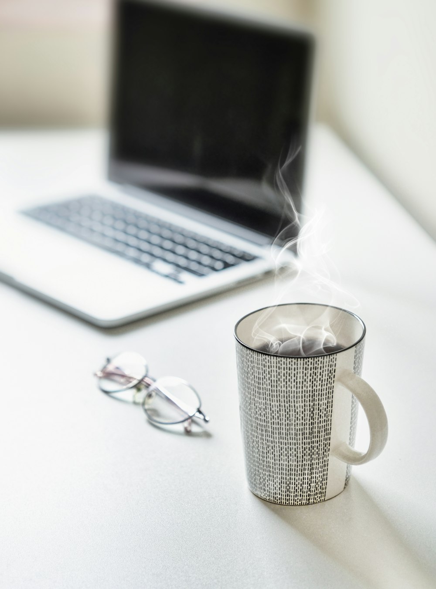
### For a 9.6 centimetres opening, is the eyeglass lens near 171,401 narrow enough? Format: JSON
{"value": true}

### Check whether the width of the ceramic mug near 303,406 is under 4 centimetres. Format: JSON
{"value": false}

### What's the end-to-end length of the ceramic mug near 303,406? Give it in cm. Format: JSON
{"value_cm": 13.4}

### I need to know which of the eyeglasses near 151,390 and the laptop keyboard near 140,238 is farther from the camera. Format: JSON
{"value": "laptop keyboard"}

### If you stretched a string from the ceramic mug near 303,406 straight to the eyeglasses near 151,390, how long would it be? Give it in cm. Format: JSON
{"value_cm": 19.0}

